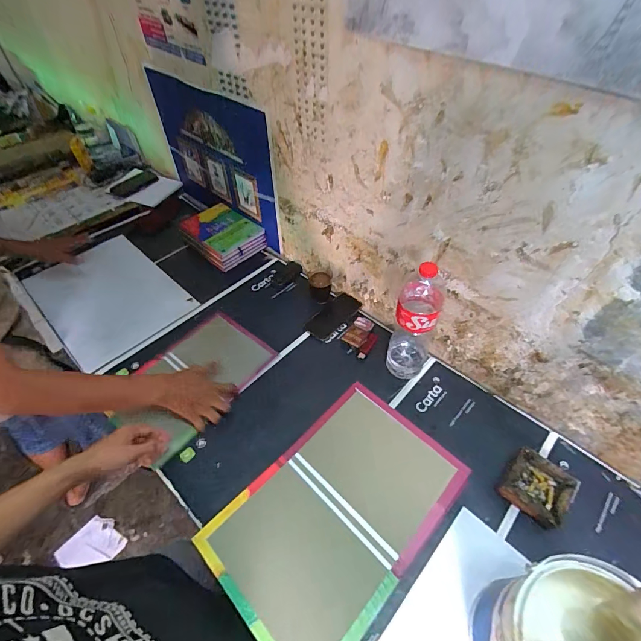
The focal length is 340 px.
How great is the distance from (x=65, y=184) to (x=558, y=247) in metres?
1.77

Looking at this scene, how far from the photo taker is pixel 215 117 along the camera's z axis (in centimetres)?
105.0

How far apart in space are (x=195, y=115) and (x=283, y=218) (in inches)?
16.89

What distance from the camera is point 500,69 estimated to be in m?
0.49

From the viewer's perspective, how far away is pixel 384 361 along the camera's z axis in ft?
2.83

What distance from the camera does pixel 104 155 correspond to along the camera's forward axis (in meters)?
1.62

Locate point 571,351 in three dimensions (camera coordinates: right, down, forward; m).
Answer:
(0.463, 0.057, 0.636)

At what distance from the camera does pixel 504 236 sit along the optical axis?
609mm

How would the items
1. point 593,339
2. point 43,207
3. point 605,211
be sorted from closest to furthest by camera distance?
point 605,211 < point 593,339 < point 43,207

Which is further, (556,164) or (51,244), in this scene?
(51,244)

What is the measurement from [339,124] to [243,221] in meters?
0.56

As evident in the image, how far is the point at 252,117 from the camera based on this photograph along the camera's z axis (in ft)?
3.19

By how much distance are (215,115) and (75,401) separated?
0.89 m

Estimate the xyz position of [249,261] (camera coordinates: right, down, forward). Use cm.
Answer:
(-23.9, -20.0, 115.9)

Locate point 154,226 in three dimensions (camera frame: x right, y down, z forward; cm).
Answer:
(-62.2, -35.4, 129.2)

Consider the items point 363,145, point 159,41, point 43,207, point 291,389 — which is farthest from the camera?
point 43,207

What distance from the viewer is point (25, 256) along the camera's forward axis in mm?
994

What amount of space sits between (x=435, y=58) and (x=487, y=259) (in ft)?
1.14

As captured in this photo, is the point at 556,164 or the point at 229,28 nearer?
the point at 556,164

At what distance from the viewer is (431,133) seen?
61.5cm

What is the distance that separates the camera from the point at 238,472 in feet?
2.30

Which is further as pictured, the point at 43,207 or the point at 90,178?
the point at 90,178

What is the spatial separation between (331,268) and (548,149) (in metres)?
0.61
